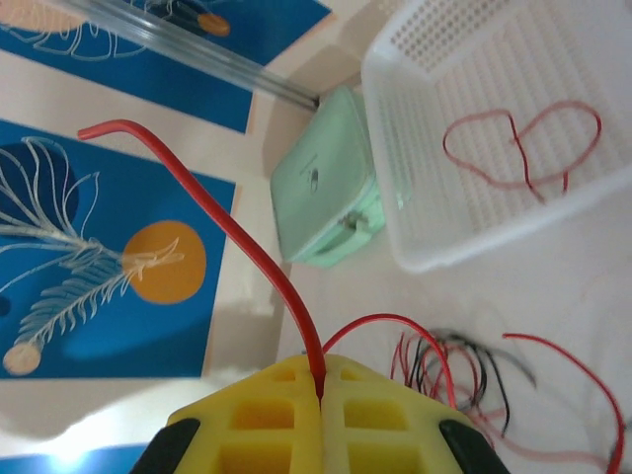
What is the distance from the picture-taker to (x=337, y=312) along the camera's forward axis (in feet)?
2.182

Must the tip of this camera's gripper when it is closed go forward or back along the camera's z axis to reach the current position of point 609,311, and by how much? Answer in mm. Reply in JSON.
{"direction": "forward", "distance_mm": 249}

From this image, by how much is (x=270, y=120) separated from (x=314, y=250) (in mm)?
388

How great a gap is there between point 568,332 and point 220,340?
2.098 feet

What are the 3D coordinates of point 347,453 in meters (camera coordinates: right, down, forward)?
(0.005, 0.032, 0.056)

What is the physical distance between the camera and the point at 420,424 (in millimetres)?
63

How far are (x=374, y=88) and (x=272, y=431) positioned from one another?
53.3 centimetres

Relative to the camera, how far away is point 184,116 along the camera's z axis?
30.26 inches

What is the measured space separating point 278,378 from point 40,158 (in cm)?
73.7

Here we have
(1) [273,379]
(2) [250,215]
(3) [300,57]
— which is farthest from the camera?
(2) [250,215]

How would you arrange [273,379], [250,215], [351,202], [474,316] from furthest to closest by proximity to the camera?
[250,215], [351,202], [474,316], [273,379]

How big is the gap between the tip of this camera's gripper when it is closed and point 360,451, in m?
0.035

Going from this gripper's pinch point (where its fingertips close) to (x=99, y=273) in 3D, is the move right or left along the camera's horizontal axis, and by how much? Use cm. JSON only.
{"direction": "left", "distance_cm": 38.6}

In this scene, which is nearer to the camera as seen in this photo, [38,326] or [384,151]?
[384,151]

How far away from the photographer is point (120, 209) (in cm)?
70.8

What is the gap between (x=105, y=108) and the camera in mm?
692

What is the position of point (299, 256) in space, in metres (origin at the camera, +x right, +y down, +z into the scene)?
(-0.024, 0.032, 0.639)

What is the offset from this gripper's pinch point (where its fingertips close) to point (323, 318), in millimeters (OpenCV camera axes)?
(15, 112, 600)

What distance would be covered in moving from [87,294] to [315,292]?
406 millimetres

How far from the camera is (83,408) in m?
0.678

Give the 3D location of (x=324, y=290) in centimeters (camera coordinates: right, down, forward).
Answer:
(1.9, 9.8, 71.0)

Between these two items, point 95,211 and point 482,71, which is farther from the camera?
point 95,211

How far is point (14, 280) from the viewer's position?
0.625 meters

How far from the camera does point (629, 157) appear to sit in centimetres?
34.5

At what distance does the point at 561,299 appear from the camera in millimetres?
378

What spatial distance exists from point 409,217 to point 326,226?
159 millimetres

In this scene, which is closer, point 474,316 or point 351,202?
point 474,316
